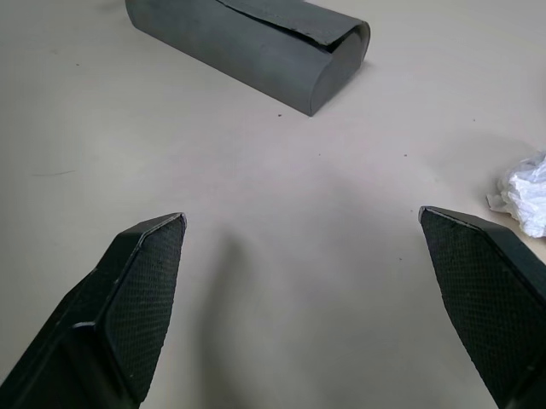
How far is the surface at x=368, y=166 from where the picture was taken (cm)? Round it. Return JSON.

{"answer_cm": 16}

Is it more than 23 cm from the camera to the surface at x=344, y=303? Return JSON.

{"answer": false}

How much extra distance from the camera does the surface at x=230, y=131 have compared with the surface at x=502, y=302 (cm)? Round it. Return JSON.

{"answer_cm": 11}

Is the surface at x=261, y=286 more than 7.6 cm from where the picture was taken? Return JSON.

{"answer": true}

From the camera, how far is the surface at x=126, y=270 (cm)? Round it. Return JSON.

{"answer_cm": 6}

